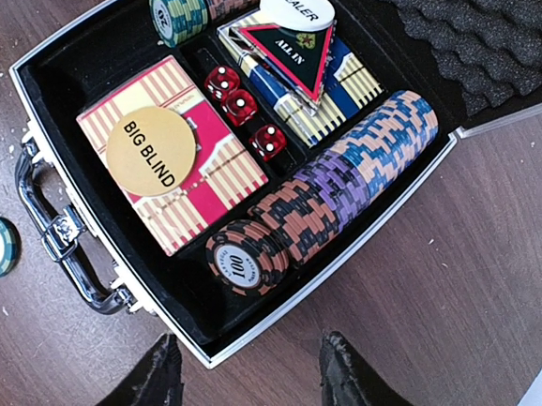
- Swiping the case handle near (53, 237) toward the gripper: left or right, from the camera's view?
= right
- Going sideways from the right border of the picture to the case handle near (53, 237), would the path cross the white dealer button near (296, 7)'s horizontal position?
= yes
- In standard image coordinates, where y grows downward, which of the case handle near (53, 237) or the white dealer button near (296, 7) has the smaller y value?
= the white dealer button
